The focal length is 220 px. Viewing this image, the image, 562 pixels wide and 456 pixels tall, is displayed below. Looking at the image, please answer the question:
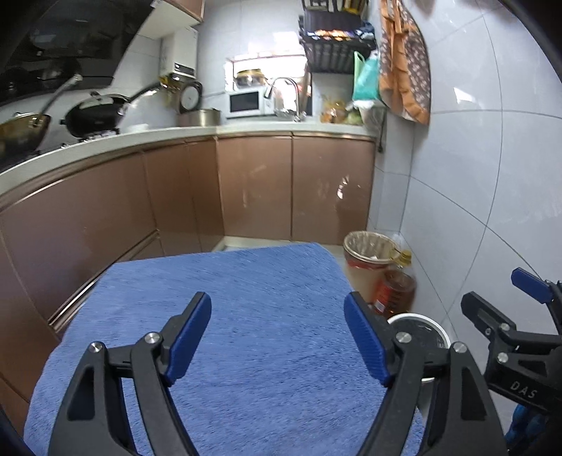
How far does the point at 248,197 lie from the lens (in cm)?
126.7

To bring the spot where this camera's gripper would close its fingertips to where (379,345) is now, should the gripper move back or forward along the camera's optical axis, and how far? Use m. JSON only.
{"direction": "back", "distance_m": 0.062}

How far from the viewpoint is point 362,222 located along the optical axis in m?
1.211

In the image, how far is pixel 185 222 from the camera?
0.960 m

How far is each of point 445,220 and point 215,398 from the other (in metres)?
0.774

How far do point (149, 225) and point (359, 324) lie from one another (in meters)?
0.819

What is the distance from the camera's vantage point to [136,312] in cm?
32.8

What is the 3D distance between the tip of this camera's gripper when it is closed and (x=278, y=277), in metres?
0.308

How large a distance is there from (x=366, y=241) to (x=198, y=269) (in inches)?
33.17

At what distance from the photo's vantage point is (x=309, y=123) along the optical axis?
1.010 m

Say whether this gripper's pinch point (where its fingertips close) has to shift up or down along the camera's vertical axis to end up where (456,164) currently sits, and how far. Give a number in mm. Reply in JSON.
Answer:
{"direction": "up", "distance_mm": 258}

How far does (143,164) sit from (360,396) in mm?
861

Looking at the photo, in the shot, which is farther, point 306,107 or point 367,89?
point 306,107

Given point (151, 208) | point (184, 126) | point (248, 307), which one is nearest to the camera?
point (248, 307)

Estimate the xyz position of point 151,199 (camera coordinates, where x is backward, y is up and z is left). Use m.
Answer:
(-0.706, 0.140, 0.482)

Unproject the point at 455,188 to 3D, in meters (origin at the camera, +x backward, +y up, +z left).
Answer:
(-0.493, 0.147, -0.553)

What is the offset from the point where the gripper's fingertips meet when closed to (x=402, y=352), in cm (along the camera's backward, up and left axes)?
(6.8, -0.9, -4.7)

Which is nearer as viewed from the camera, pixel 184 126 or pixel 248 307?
pixel 248 307

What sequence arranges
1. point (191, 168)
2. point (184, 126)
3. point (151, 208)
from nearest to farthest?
point (151, 208)
point (191, 168)
point (184, 126)

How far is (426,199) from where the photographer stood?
2.310 ft

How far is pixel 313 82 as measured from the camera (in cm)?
132.7

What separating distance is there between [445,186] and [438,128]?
226 millimetres

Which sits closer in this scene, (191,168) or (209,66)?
(191,168)

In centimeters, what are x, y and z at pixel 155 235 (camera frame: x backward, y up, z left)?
(-75.3, 0.0, 48.6)

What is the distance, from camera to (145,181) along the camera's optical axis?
0.658 m

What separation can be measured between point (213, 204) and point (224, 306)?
3.154 ft

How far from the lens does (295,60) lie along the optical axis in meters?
1.317
